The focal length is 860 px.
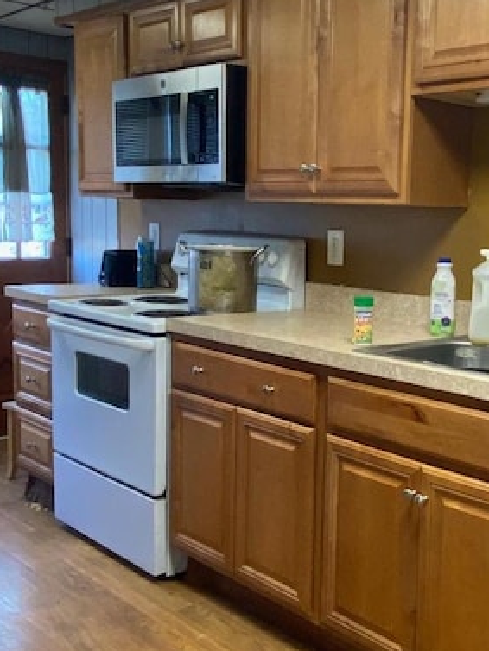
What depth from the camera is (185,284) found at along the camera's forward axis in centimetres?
398

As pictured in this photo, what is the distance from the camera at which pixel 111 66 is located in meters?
3.79

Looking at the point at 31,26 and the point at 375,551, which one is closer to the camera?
the point at 375,551

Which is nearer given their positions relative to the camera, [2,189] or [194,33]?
[194,33]

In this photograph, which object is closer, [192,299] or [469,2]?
[469,2]

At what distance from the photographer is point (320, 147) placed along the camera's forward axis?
9.17ft

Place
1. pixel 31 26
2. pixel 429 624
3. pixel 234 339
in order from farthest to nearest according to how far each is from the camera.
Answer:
1. pixel 31 26
2. pixel 234 339
3. pixel 429 624

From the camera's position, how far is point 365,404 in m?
2.20

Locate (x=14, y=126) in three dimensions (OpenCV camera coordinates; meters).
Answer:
(-1.26, -1.11, 5.01)

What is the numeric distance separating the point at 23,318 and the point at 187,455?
136cm

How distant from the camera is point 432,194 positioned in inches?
102

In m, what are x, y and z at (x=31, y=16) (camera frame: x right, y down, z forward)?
(-1.10, -1.63, 4.70)

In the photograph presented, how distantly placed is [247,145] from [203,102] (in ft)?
0.77

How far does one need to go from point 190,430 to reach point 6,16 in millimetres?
2924

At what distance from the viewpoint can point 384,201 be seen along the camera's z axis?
2.61 meters

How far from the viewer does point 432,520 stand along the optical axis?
203 cm

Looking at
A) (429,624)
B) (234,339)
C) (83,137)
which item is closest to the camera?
(429,624)

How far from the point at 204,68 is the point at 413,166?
998 millimetres

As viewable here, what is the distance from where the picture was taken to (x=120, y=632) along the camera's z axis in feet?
8.81

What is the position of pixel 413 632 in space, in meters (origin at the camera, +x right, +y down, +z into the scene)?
(0.43, 0.77, 2.11)

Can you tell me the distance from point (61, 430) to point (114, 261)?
0.99 m

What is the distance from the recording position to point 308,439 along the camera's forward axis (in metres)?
2.39

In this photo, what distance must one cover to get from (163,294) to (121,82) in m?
0.91
